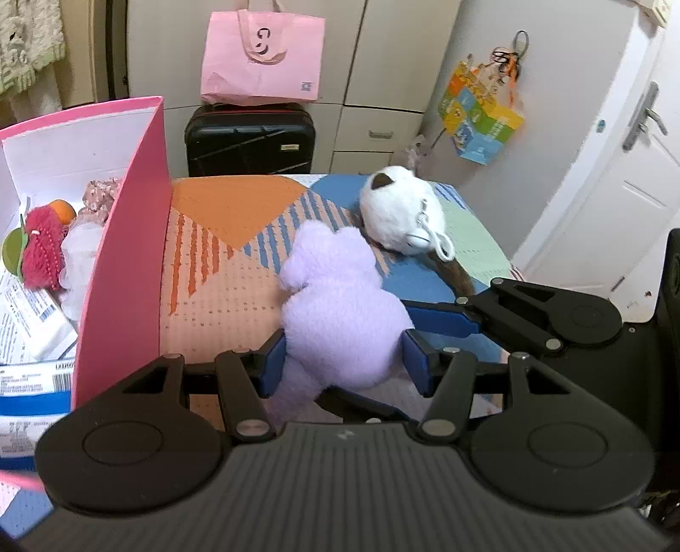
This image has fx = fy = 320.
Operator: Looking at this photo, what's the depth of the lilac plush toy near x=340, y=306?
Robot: Roughly 146 mm
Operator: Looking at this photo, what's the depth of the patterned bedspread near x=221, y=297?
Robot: Roughly 225 mm
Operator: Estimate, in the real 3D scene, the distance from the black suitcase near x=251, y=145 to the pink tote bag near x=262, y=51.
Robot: Roughly 257 mm
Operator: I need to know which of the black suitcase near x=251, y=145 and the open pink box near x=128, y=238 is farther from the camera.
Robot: The black suitcase
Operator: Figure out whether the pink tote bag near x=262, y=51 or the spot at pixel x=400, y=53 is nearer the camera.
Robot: The pink tote bag near x=262, y=51
